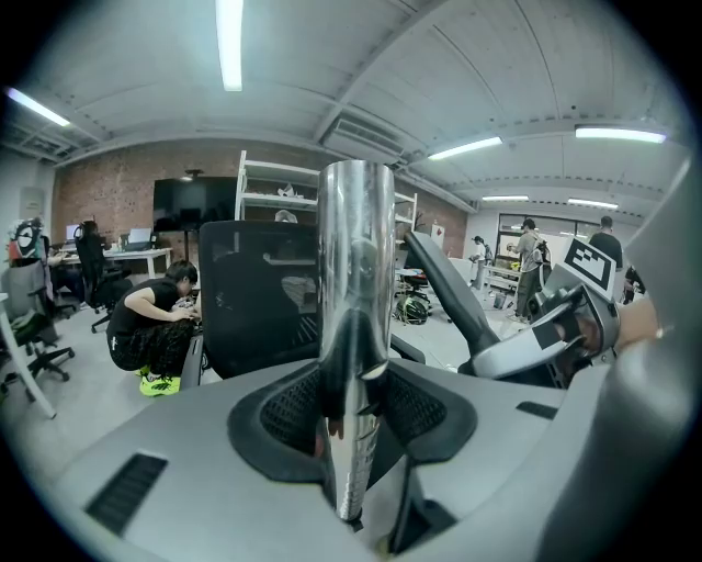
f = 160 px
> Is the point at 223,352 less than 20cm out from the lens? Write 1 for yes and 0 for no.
0
